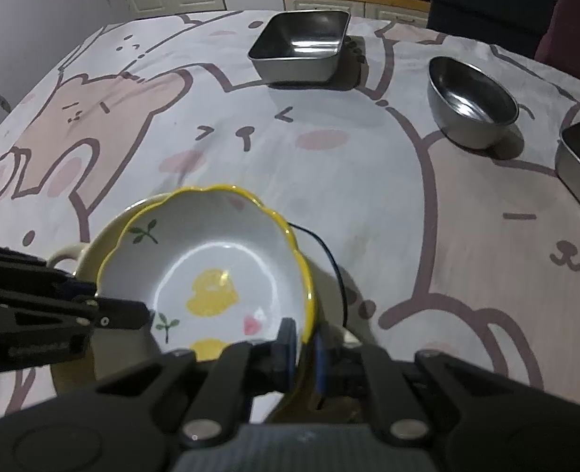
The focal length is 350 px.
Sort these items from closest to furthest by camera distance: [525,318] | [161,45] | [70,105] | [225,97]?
[525,318], [225,97], [70,105], [161,45]

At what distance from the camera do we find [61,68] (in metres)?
0.544

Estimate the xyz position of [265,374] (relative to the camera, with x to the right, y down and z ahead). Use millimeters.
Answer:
(-7, 38, 93)

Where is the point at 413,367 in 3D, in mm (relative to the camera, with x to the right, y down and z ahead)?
(32, 34, 82)

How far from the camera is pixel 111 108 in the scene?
41.2cm

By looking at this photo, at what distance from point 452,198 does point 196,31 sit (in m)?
0.484

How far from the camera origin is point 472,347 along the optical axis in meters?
0.209

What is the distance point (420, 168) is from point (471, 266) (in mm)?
101

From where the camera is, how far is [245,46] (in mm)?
440

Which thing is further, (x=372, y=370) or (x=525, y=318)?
(x=525, y=318)

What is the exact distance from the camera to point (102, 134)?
0.384 m

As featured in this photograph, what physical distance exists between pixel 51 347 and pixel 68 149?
0.357 metres

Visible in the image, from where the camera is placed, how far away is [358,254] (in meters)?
0.258

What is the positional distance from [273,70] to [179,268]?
253mm

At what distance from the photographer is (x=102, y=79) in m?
0.467

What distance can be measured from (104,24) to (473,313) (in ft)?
4.217

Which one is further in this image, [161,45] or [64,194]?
[161,45]

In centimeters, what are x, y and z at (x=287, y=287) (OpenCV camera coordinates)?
(-0.1, 2.5, 17.1)

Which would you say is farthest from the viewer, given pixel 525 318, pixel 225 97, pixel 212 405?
pixel 225 97

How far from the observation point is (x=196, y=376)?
0.082 m

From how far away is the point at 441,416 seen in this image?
0.063 meters

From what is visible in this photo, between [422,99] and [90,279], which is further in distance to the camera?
[422,99]

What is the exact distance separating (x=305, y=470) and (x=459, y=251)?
0.241 metres
